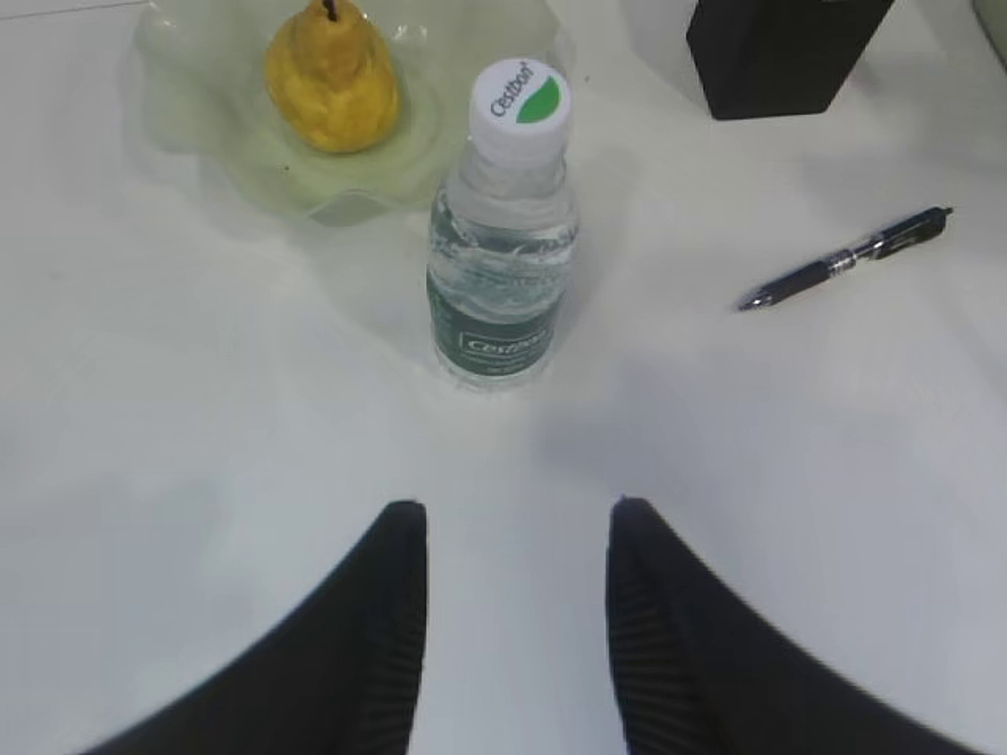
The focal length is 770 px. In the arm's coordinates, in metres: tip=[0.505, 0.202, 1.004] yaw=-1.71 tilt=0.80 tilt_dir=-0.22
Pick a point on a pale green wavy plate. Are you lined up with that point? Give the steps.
Pale green wavy plate: pixel (206, 118)
Going straight down, the gripper lands at: (464, 652)
Offset right in the picture ≈ -0.143 m
Offset up in the picture ≈ 0.259 m
Picture right, in the arm's axes = (cos(yaw), sin(yaw)) = (cos(-1.71), sin(-1.71)) = (-0.139, -0.990)
Picture up, in the arm's axes = (-sin(yaw), cos(yaw)) = (0.990, -0.139)
Move = offset right · picture right + offset up · picture up = -0.143 · (-0.139, -0.990) + 0.259 · (0.990, -0.139) = (0.276, 0.106) m
Goal = tip + move = (0.505, 0.202) + (0.276, 0.106) = (0.781, 0.308) m
Length of the move = √(0.276² + 0.106²) = 0.296 m
Lined up (within 0.02 m)? 0.296 ≥ 0.02, so no
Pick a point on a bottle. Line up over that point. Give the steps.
Bottle: pixel (501, 254)
Going straight down, the gripper lands at: (464, 652)
Offset right in the picture ≈ 0.005 m
Offset up in the picture ≈ 0.126 m
Picture right, in the arm's axes = (cos(yaw), sin(yaw)) = (cos(-1.71), sin(-1.71)) = (-0.139, -0.990)
Picture up, in the arm's axes = (-sin(yaw), cos(yaw)) = (0.990, -0.139)
Move = offset right · picture right + offset up · picture up = 0.005 · (-0.139, -0.990) + 0.126 · (0.990, -0.139) = (0.124, -0.022) m
Goal = tip + move = (0.505, 0.202) + (0.124, -0.022) = (0.629, 0.180) m
Length of the move = √(0.124² + (-0.022)²) = 0.126 m
Lined up already (within 0.02 m)? 0.126 ≥ 0.02, so no
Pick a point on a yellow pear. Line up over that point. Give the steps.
Yellow pear: pixel (332, 81)
Going straight down, the gripper lands at: (464, 652)
Offset right in the picture ≈ -0.076 m
Offset up in the picture ≈ 0.263 m
Picture right, in the arm's axes = (cos(yaw), sin(yaw)) = (cos(-1.71), sin(-1.71)) = (-0.139, -0.990)
Picture up, in the arm's axes = (-sin(yaw), cos(yaw)) = (0.990, -0.139)
Move = offset right · picture right + offset up · picture up = -0.076 · (-0.139, -0.990) + 0.263 · (0.990, -0.139) = (0.271, 0.039) m
Goal = tip + move = (0.505, 0.202) + (0.271, 0.039) = (0.776, 0.241) m
Length of the move = √(0.271² + 0.039²) = 0.274 m
Lined up already (within 0.02 m)? 0.274 ≥ 0.02, so no
